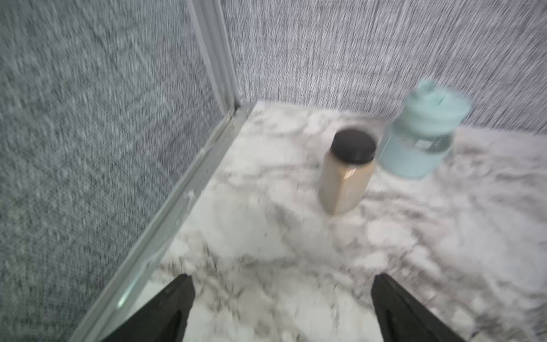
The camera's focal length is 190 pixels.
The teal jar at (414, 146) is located 9.4 inches from the end effector's fingertips.
